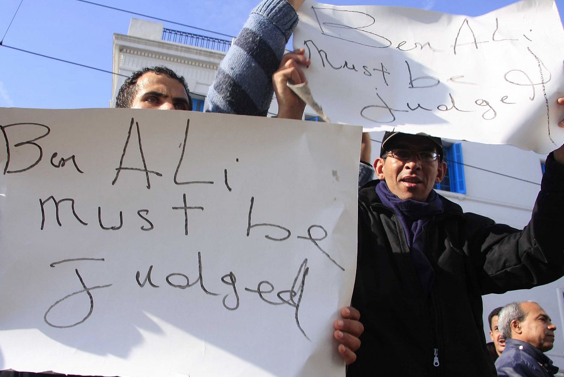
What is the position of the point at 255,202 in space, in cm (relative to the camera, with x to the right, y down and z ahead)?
(-8, 4, 147)

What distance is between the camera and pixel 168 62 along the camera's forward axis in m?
12.5

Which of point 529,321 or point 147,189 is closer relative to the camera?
point 147,189

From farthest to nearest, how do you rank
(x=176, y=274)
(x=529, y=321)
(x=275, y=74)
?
(x=529, y=321) → (x=275, y=74) → (x=176, y=274)

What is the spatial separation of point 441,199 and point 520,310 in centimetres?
212

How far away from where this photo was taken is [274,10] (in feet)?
5.81

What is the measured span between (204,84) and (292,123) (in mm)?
11269

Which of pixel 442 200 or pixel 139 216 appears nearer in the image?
pixel 139 216

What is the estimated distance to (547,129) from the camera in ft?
5.60

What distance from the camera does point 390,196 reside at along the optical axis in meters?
2.03

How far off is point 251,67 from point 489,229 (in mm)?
1039

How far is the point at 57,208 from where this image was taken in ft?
4.73

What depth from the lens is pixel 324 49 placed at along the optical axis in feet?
5.89

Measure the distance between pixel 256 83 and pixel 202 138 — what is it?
36 centimetres

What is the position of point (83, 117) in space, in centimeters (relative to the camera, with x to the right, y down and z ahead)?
(-58, -21, 151)

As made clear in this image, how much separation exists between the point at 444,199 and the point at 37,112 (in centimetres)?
148

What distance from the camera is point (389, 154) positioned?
2185 mm

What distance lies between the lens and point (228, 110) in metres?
1.78

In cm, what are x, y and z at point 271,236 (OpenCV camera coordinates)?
(-3, 13, 143)

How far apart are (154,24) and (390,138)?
1187 centimetres

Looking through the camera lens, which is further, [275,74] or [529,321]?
[529,321]

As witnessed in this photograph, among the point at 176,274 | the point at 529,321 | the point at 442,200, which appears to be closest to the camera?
the point at 176,274

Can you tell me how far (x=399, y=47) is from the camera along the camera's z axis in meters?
1.88
